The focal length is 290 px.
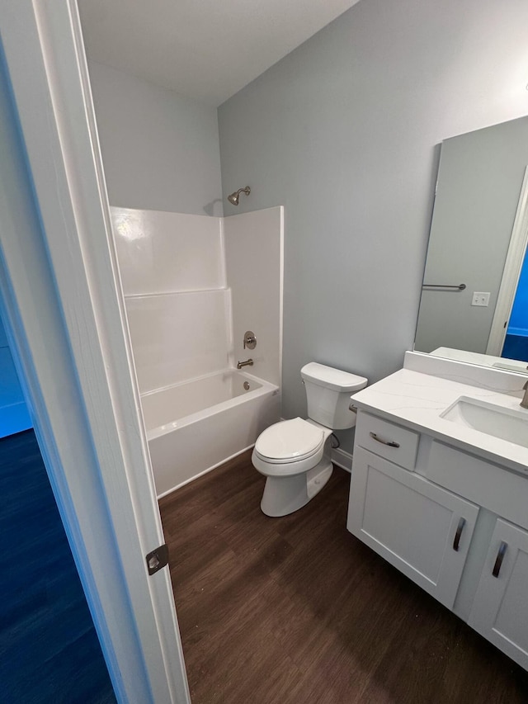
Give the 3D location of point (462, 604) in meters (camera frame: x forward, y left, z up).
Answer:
(1.07, -0.72, -0.92)

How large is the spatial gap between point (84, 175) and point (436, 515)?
54.2 inches

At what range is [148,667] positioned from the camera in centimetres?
54

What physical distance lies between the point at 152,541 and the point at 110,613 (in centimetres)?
13

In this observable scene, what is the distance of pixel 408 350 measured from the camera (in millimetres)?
1601

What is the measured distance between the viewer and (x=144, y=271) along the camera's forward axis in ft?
7.24

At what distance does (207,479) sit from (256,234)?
1.81m

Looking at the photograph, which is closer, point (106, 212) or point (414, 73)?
point (106, 212)

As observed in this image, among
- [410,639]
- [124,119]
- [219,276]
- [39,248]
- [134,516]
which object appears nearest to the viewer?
[39,248]

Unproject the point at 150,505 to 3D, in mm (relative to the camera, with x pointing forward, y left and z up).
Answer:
(479, 185, -250)

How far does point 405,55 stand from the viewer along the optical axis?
1351 mm

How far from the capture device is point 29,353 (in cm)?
35

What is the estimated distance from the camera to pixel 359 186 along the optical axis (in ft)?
5.34

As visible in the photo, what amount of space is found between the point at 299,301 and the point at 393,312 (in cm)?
68

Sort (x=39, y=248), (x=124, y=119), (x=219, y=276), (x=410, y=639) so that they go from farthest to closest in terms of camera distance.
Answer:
(x=219, y=276) → (x=124, y=119) → (x=410, y=639) → (x=39, y=248)

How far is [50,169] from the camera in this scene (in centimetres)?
31

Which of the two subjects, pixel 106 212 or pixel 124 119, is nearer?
pixel 106 212

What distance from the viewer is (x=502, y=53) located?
112 centimetres

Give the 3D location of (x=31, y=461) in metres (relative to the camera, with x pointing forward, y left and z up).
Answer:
(2.15, 1.70, -0.80)

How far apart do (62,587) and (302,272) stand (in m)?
2.11

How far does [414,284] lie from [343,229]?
1.75 feet

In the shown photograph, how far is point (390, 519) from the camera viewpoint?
124cm

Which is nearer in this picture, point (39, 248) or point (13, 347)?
point (39, 248)
